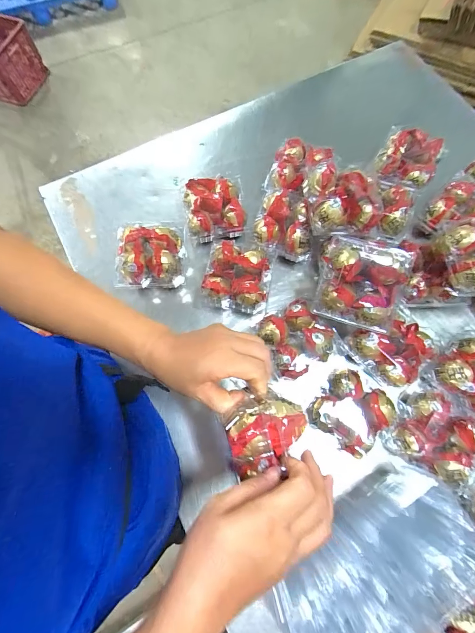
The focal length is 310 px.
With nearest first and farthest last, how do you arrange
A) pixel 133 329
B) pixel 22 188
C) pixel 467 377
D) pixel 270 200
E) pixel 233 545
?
pixel 233 545 < pixel 133 329 < pixel 467 377 < pixel 270 200 < pixel 22 188

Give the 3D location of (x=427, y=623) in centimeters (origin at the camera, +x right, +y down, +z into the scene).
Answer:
(20.6, 33.3, 33.6)

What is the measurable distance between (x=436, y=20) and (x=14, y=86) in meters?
1.964

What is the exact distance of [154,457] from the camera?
363 millimetres

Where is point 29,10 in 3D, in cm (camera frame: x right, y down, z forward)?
(-113.4, -166.8, 168.8)

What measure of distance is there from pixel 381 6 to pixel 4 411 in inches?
85.09

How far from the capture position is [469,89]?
4.522ft

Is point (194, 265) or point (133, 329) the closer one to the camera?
point (133, 329)

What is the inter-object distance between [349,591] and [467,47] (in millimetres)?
1864

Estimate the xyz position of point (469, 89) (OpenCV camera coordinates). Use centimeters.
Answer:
(103.5, -101.1, 137.8)

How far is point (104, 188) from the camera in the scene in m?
0.614

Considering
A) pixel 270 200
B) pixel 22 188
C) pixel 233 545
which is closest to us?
pixel 233 545

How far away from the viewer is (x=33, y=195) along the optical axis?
5.049 ft

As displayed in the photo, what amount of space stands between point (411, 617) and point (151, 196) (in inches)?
28.78

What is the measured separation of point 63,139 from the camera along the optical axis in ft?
5.193

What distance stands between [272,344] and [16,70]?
197.2 centimetres

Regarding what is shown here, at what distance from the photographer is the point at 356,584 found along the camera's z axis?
0.363 m

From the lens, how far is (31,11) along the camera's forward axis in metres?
1.723

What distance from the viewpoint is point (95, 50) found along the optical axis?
1.723 metres

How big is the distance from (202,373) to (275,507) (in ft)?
0.390

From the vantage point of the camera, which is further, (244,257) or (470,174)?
(470,174)

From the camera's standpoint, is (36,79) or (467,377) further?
(36,79)

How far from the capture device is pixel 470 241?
443mm
